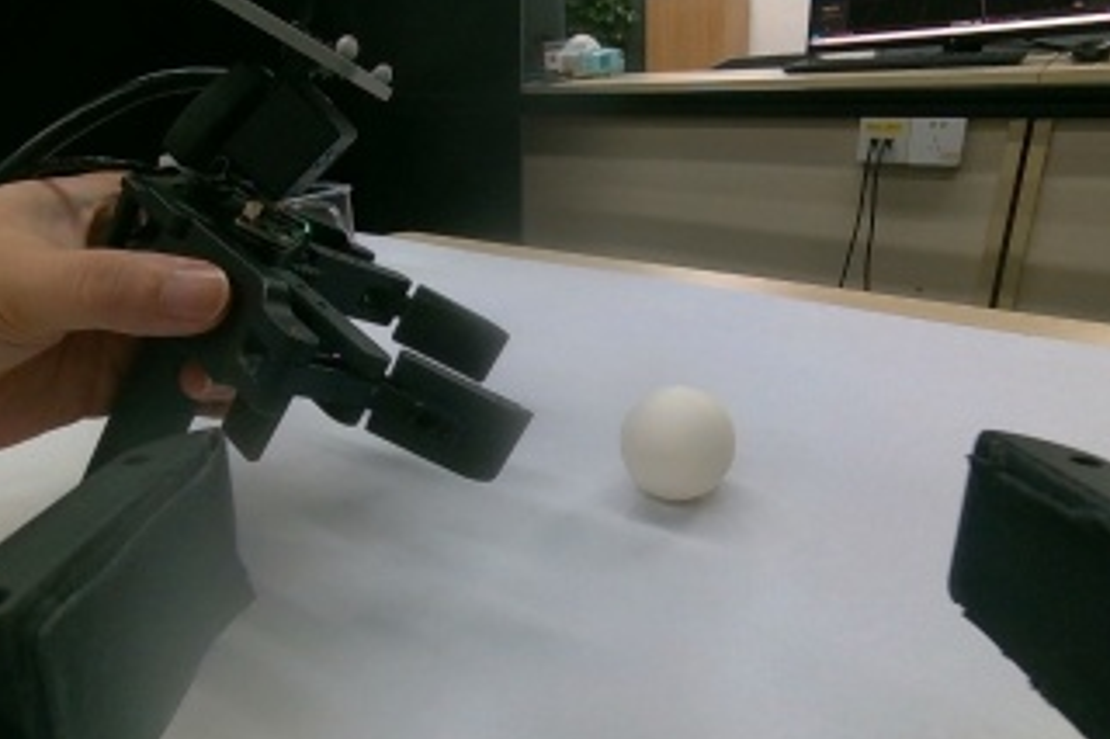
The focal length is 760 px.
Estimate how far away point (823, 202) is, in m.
1.467
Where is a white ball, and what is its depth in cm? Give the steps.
Pixel: (678, 425)
Endpoints: (678, 386), (678, 501)
Size in the image = 501 − 386 = 115 px
Physical size ≈ 3.9 cm
Distance from the camera = focal length × physical size ÷ size in the image = 760 × 3.9 ÷ 115 = 25.8 cm
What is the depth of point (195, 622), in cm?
8.1
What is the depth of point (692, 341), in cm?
40.4
